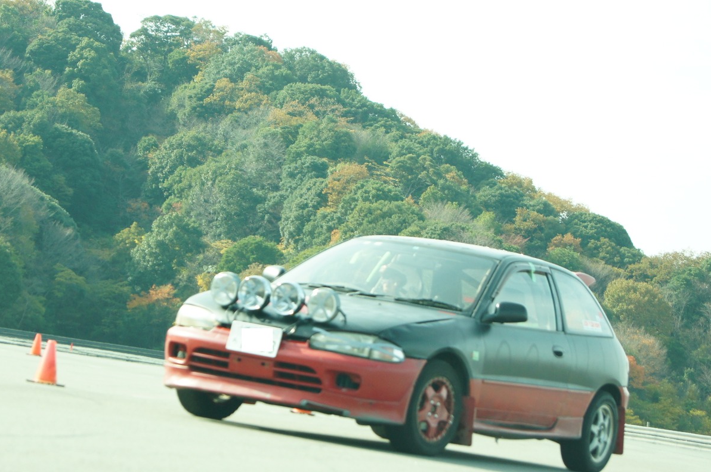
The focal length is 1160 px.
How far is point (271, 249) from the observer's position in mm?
76370

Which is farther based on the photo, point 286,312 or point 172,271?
point 172,271

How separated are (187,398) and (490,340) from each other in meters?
2.33

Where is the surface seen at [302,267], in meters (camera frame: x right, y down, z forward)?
(-0.44, 0.26, 9.66)

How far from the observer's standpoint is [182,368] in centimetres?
844

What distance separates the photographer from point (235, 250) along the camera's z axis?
75617 millimetres

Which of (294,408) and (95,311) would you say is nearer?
(294,408)

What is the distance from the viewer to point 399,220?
7452 centimetres

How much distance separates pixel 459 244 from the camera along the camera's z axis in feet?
31.7

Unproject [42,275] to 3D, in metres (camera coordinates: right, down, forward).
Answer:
(-18.63, 2.35, 68.50)

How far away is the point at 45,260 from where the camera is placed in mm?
70056

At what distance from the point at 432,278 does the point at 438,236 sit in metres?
59.2

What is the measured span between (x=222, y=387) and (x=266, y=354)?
1.42ft

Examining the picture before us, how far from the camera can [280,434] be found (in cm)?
833

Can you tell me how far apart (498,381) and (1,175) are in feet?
203

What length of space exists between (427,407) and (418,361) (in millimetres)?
394

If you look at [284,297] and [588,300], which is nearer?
[284,297]

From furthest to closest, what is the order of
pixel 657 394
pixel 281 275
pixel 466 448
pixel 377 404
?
pixel 657 394 > pixel 466 448 > pixel 281 275 > pixel 377 404

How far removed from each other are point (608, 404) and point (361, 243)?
2.62 m

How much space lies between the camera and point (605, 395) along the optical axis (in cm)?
1019

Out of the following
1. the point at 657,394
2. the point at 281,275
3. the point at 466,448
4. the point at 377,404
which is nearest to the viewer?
the point at 377,404

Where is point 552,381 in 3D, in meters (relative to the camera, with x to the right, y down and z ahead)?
(1.56, 1.16, 9.34)

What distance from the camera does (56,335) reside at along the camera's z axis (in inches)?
2519
